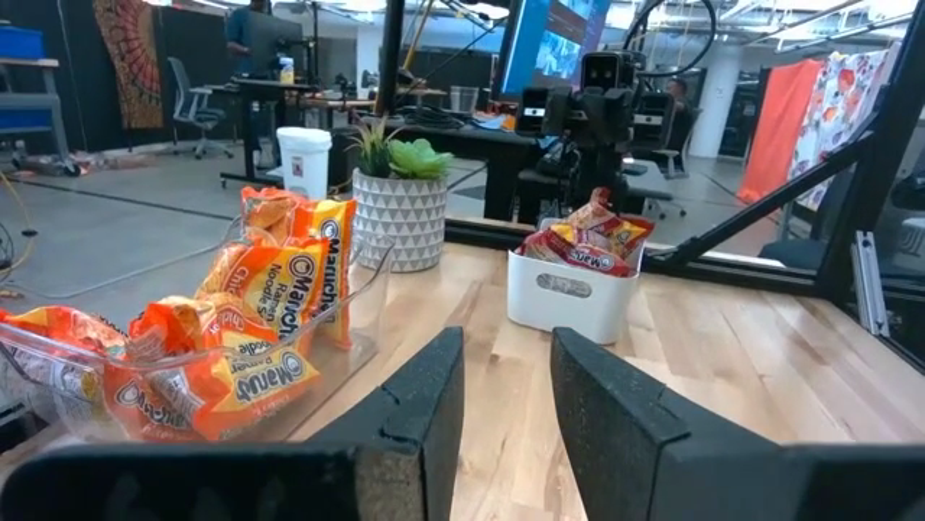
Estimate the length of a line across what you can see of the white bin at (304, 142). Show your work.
Real size ~ 40.6 cm
Opposite edges: (282, 163), (327, 163)
Size in the image = 327 - 282 = 45 px
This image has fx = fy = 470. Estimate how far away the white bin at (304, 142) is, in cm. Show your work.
Depth = focal length * real size / size in the image = 470 * 40.6 / 45 = 424.0 cm
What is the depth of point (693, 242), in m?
0.71
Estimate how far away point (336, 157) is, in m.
4.29
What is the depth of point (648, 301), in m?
0.62
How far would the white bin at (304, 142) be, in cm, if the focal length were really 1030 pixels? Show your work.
Depth = focal length * real size / size in the image = 1030 * 40.6 / 45 = 929.3 cm
